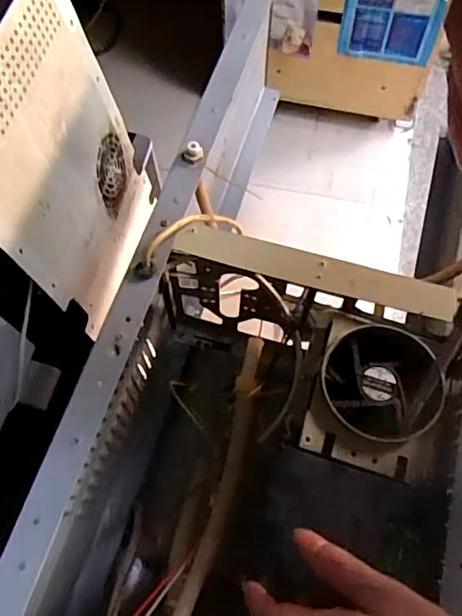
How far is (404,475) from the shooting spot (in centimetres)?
39.4

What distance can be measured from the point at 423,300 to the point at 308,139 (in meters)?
1.104

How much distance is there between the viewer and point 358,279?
44.6 centimetres

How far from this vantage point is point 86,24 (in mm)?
1643

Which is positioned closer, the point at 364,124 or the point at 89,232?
the point at 89,232

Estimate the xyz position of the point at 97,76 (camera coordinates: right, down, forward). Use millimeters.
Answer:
(-183, -317, 728)

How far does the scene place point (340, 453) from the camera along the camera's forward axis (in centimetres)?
40.5

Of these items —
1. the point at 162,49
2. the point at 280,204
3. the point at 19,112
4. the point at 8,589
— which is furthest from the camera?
the point at 162,49

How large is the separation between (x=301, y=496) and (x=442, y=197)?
0.510 m

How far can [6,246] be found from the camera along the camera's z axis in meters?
0.595

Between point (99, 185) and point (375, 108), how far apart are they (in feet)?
2.866

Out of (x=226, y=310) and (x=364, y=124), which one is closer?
(x=226, y=310)

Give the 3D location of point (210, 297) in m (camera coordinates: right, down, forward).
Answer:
(-0.023, -0.012, 0.611)

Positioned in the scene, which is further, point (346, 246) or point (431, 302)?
point (346, 246)

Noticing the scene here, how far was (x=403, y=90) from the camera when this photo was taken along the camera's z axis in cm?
130.0

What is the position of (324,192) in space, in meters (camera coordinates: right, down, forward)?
(0.238, -0.295, 1.377)

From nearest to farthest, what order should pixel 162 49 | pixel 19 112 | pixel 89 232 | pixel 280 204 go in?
pixel 19 112 < pixel 89 232 < pixel 280 204 < pixel 162 49

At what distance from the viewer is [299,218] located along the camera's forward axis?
136.5 cm

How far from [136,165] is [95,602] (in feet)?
2.082

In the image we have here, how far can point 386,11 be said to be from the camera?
3.713 feet

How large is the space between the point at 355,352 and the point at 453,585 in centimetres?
17.1

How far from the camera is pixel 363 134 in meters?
1.480

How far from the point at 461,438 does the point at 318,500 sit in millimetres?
112
